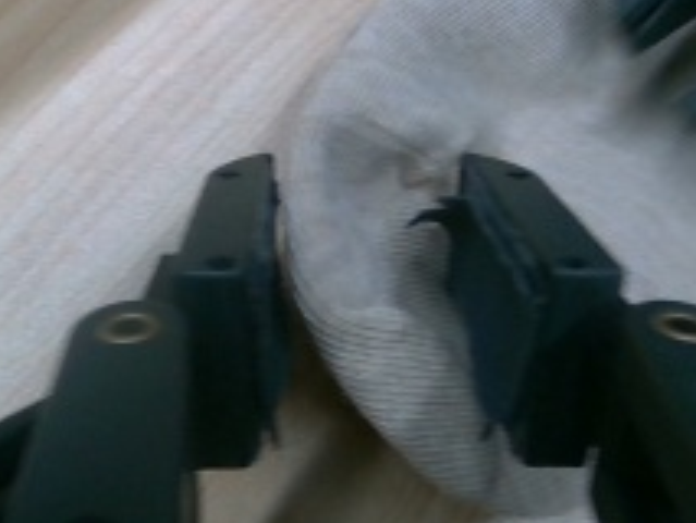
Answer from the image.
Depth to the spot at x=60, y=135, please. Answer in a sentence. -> It's 11.5 cm away.
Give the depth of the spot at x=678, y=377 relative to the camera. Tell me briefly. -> Approximately 6.3 cm.
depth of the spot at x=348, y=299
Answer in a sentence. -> The spot at x=348, y=299 sits about 9.1 cm away.
